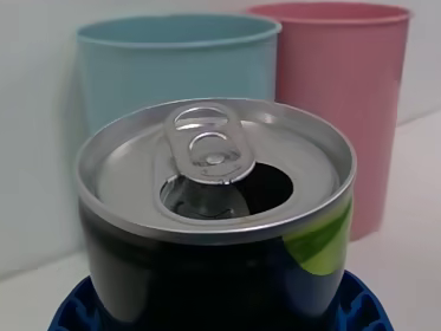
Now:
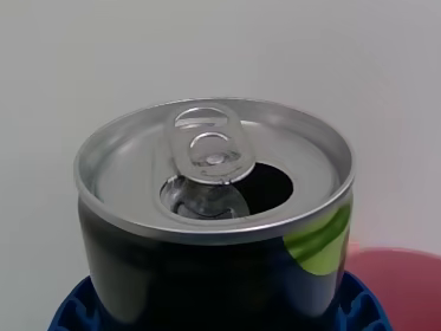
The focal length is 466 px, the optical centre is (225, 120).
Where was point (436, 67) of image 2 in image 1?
out of view
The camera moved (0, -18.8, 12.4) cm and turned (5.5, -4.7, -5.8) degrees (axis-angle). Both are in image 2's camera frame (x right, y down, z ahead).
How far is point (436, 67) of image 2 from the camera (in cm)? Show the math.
Same point in image 1: out of view, so can't triangulate
Estimated depth ≈ 41.8 cm
